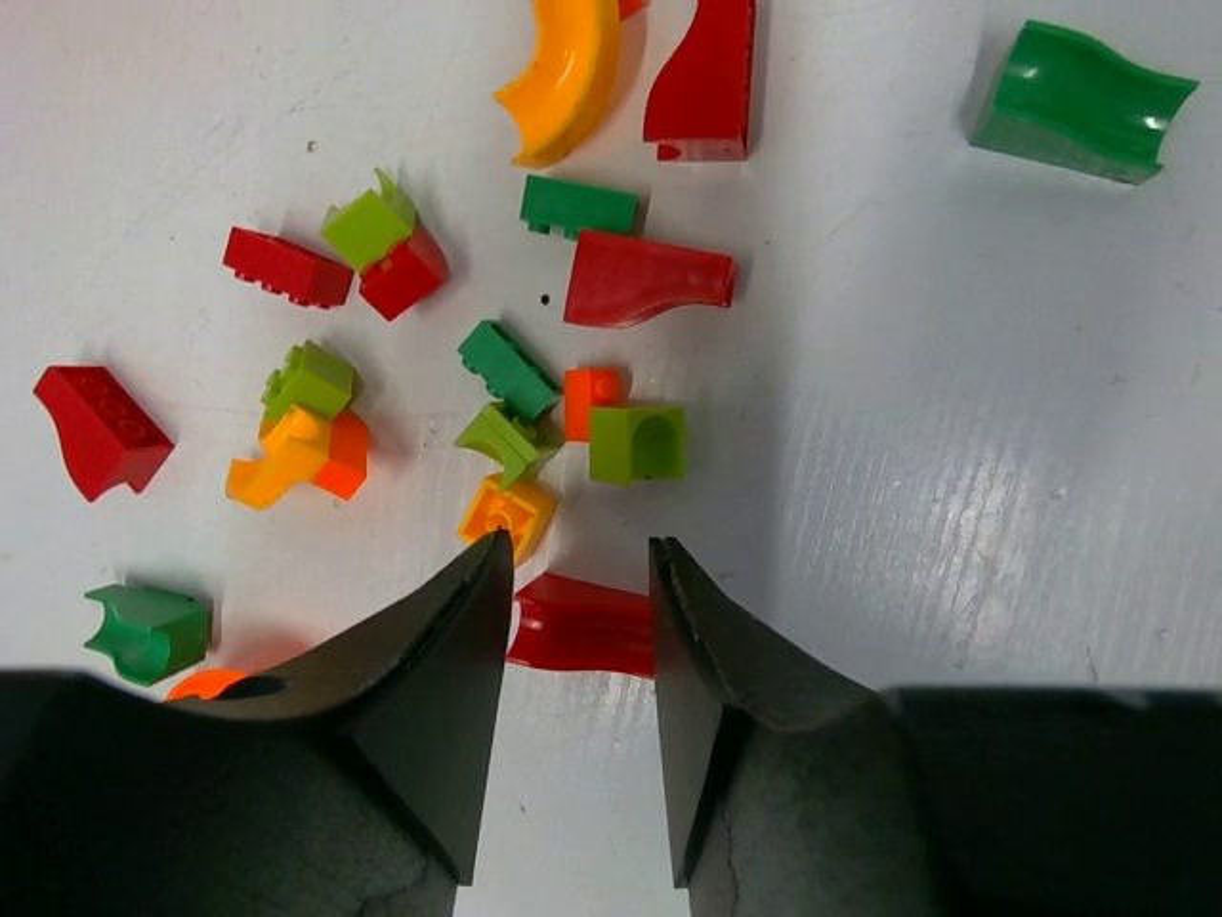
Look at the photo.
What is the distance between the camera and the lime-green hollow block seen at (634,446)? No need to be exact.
About 16 cm.
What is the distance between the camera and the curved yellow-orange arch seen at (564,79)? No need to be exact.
About 15 cm.
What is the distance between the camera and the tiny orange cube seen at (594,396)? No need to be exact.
About 16 cm.
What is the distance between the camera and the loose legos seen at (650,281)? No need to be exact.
About 15 cm.
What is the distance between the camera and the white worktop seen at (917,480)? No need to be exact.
About 16 cm.
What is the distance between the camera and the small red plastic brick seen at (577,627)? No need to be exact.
About 16 cm.
